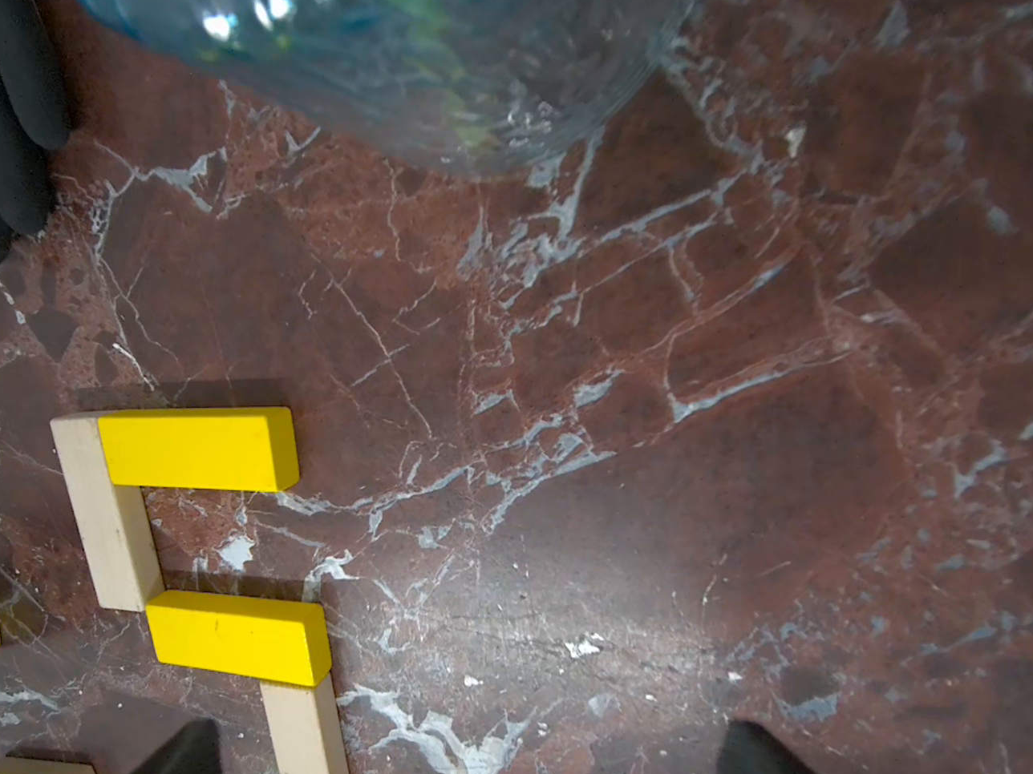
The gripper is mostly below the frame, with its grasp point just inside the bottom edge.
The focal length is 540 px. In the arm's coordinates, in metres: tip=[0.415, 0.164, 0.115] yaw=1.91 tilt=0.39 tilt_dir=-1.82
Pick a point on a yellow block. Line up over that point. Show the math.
Yellow block: pixel (166, 446)
Going straight down, the gripper lands at: (569, 511)
Error right in the image ≈ -0.167 m
Error up in the image ≈ 0.011 m
Image right, in the arm's axes = (cos(yaw), sin(yaw)) = (cos(1.91), sin(1.91)) = (-0.333, 0.943)
Image up, in the arm's axes = (-sin(yaw), cos(yaw)) = (-0.943, -0.333)
Move = error right * image right + error up * image up = -0.167 * (-0.333, 0.943) + 0.011 * (-0.943, -0.333) = (0.045, -0.161) m
Target = tip + move = (0.415, 0.164) + (0.045, -0.161) = (0.460, 0.003) m
Distance to move = sqrt(0.045^2 + (-0.161)^2) = 0.167 m
Already lined up (within 0.02 m)? 0.167 >= 0.02, so no
